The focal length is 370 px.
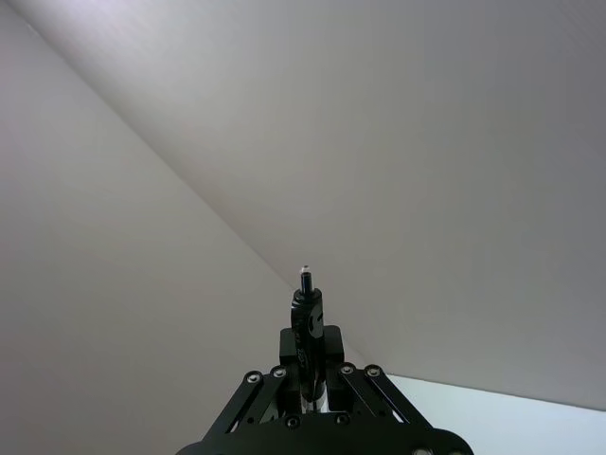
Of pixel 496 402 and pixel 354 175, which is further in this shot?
pixel 496 402

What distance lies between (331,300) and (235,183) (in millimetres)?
296

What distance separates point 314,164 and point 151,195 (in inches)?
18.69

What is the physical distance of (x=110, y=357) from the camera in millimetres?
673

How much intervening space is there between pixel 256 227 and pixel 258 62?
1.256ft

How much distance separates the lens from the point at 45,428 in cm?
60.9

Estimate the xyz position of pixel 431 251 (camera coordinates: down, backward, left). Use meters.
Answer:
(0.026, -0.414, -0.145)

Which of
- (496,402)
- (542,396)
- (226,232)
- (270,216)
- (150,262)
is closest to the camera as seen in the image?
(542,396)

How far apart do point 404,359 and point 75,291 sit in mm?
619

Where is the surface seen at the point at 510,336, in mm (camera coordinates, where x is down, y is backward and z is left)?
(123, -422, -239)

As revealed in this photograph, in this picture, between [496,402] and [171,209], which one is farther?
[171,209]

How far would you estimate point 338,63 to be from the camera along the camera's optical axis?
32.1cm

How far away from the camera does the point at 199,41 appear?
43.6 cm

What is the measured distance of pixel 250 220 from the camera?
725mm

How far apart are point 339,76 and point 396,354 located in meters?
0.543

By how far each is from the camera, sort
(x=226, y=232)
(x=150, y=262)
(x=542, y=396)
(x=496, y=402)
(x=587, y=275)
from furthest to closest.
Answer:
(x=226, y=232)
(x=150, y=262)
(x=496, y=402)
(x=542, y=396)
(x=587, y=275)

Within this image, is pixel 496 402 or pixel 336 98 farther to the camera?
pixel 496 402

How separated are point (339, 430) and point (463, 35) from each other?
0.242 meters

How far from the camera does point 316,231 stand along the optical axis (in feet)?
1.877

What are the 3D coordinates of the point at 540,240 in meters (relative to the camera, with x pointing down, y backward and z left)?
(0.010, -0.305, -0.198)

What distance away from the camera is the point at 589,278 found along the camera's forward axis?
297mm

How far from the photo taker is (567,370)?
394 mm

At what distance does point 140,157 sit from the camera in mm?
795
